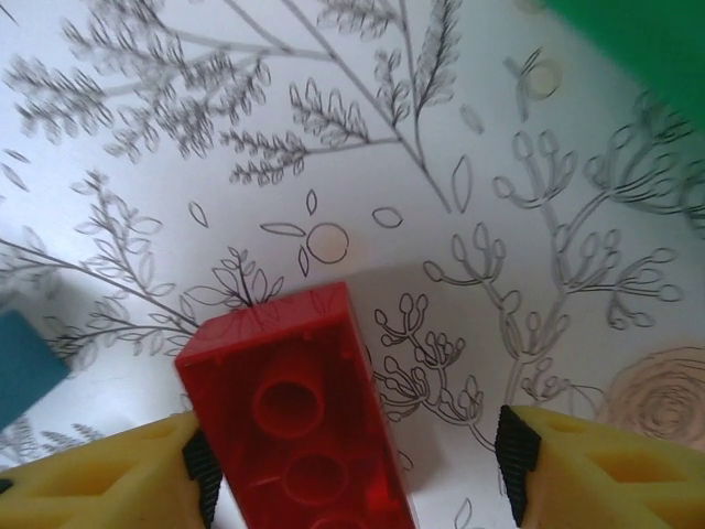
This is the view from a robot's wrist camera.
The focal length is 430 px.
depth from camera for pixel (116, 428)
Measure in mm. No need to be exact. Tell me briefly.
102 mm.
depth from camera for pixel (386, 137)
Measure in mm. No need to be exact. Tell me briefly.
88 mm.
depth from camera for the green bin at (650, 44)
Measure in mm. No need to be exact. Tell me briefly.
85 mm.
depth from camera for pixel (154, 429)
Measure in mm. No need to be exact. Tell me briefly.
80 mm.
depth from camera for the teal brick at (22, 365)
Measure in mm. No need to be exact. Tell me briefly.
89 mm.
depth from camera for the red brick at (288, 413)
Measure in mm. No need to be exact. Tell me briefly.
81 mm.
